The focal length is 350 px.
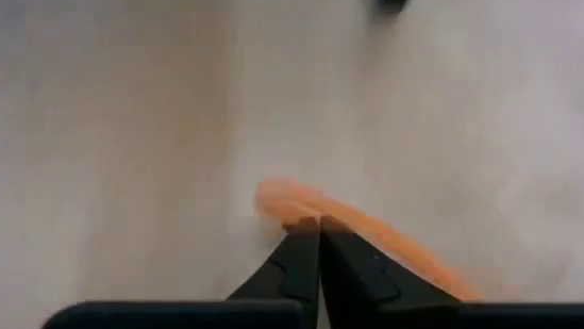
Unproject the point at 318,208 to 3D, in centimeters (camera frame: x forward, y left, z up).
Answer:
(10.6, -0.8, -1.4)

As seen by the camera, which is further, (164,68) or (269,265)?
(164,68)

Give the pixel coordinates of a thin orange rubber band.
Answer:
[366,233]

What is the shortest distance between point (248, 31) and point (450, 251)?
0.103 m

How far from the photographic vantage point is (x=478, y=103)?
12.4 cm

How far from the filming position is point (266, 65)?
12.3cm

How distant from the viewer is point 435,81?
0.126m

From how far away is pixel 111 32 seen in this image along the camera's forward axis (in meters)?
0.123

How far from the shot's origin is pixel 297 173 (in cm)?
11.0

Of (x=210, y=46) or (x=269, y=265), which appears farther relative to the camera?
(x=210, y=46)

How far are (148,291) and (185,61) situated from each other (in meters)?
0.078

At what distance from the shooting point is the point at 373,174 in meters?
0.112

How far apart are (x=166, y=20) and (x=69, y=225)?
79 mm

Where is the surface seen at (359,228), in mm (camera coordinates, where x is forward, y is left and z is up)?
(104, -20, -20)

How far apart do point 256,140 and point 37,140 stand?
0.071 m

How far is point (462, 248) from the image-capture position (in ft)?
0.343

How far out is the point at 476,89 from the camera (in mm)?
126

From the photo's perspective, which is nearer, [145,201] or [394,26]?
[145,201]
